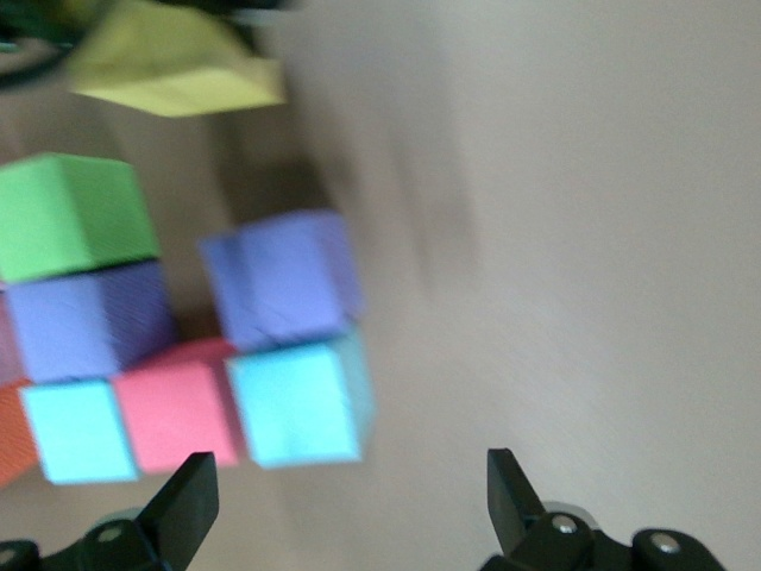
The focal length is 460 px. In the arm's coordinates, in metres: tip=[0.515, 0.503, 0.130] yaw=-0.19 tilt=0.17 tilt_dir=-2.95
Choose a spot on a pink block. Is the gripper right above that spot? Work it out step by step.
Pink block: at (175, 397)
Where the gripper would land: (396, 345)
Gap right in the picture: about -0.114 m
Gap up in the picture: about -0.014 m
Picture right, in the arm's axes = (cos(yaw), sin(yaw)) = (cos(-0.19), sin(-0.19)) = (0.982, -0.189)
Picture up, in the arm's axes = (-sin(yaw), cos(yaw)) = (0.189, 0.982)
Move = gap right * picture right + gap up * picture up = -0.114 * (0.982, -0.189) + (-0.014) * (0.189, 0.982) = (-0.115, 0.008) m
New position = tip + move = (0.515, 0.503) + (-0.115, 0.008) = (0.400, 0.511) m
Distance to move = sqrt((-0.115)^2 + 0.008^2) = 0.115 m
Lined up (within 0.02 m)? 0.115 >= 0.02, so no
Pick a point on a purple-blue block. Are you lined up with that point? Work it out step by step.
Purple-blue block: at (90, 324)
Where the gripper would land: (396, 345)
Gap right in the picture: about -0.162 m
Gap up in the picture: about 0.026 m
Picture right, in the arm's axes = (cos(yaw), sin(yaw)) = (cos(-0.19), sin(-0.19)) = (0.982, -0.189)
Picture up, in the arm's axes = (-sin(yaw), cos(yaw)) = (0.189, 0.982)
Move = gap right * picture right + gap up * picture up = -0.162 * (0.982, -0.189) + 0.026 * (0.189, 0.982) = (-0.154, 0.056) m
New position = tip + move = (0.515, 0.503) + (-0.154, 0.056) = (0.361, 0.559) m
Distance to move = sqrt((-0.154)^2 + 0.056^2) = 0.164 m
Lined up (within 0.02 m)? 0.164 >= 0.02, so no
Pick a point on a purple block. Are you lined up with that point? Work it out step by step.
Purple block: at (12, 371)
Where the gripper would land: (396, 345)
Gap right in the picture: about -0.266 m
Gap up in the picture: about -0.023 m
Picture right, in the arm's axes = (cos(yaw), sin(yaw)) = (cos(-0.19), sin(-0.19)) = (0.982, -0.189)
Picture up, in the arm's axes = (-sin(yaw), cos(yaw)) = (0.189, 0.982)
Move = gap right * picture right + gap up * picture up = -0.266 * (0.982, -0.189) + (-0.023) * (0.189, 0.982) = (-0.266, 0.028) m
New position = tip + move = (0.515, 0.503) + (-0.266, 0.028) = (0.249, 0.531) m
Distance to move = sqrt((-0.266)^2 + 0.028^2) = 0.267 m
Lined up (within 0.02 m)? 0.267 >= 0.02, so no
